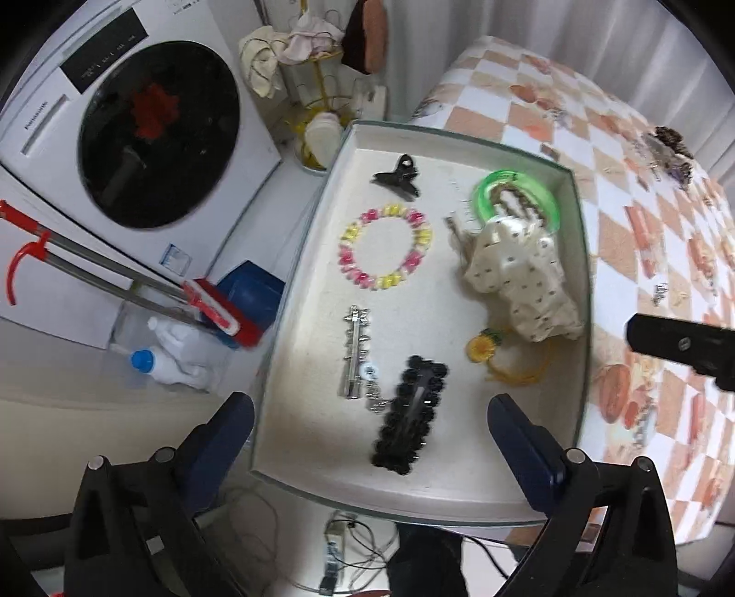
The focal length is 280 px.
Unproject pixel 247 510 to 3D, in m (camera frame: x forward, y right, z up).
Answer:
(0.668, -0.386, -0.615)

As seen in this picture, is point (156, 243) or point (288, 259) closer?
point (156, 243)

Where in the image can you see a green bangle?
(517,199)

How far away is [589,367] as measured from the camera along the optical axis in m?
0.15

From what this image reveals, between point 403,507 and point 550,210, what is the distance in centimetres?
26.5

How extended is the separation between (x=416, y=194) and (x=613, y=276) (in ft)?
0.69

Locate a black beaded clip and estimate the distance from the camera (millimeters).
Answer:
(410, 427), 174 millimeters

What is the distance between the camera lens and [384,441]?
6.92 inches

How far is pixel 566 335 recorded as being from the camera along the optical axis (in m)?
0.16

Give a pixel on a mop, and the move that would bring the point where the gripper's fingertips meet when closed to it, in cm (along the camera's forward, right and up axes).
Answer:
[138,280], offset (28.3, -45.3, 9.9)

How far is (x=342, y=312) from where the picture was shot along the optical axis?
204 millimetres

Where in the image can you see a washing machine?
(138, 133)

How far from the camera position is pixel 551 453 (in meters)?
0.07

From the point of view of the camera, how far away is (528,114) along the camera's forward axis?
25.7cm

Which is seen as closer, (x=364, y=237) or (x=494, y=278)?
(x=494, y=278)

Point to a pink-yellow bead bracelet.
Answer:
(385, 247)

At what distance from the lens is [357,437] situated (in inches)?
7.15

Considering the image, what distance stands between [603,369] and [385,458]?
197 mm

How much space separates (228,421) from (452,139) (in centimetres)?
26.1

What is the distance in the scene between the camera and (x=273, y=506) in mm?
671

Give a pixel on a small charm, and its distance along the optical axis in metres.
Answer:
[356,354], 0.194 metres

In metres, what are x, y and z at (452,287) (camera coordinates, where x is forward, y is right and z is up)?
(0.201, 0.059, 0.019)
